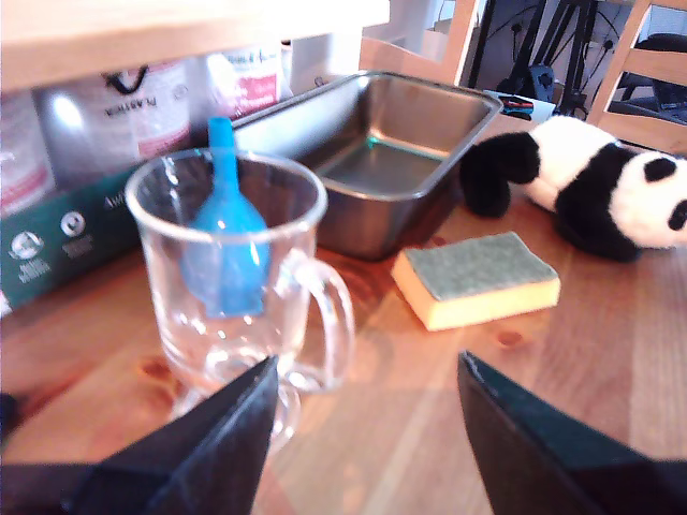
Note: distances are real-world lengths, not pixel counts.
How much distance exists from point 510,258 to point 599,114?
3.280 ft

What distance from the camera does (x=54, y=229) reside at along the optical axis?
265mm

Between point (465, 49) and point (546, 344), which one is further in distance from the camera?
point (465, 49)

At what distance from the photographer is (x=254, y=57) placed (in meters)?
0.351

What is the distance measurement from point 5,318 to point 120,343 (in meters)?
0.065

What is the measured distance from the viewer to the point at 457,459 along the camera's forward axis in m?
0.218

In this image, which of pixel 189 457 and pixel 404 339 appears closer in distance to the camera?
pixel 189 457

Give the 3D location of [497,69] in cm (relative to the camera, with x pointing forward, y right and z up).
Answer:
(324.2, 94.2, 131.9)

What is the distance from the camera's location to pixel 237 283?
15.4 centimetres

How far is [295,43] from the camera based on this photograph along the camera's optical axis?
1.628ft

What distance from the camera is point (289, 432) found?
0.220 metres

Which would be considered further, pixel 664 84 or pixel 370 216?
pixel 664 84

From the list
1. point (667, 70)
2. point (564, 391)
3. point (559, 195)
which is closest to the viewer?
point (564, 391)

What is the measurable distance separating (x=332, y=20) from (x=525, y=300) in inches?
9.39

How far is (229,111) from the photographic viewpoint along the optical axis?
0.352 meters

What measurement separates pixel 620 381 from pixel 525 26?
11.022ft

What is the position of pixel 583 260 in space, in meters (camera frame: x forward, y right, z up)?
(0.367, 0.171, 0.005)

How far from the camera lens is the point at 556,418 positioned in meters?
0.093

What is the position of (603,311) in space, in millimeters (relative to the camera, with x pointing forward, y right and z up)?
(317, 161, -29)

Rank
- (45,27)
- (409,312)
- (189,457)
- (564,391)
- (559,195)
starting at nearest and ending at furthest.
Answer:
1. (189,457)
2. (45,27)
3. (564,391)
4. (409,312)
5. (559,195)

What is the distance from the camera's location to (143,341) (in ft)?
0.839

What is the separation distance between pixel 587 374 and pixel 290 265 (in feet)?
0.644

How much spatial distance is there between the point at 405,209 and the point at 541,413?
8.23 inches
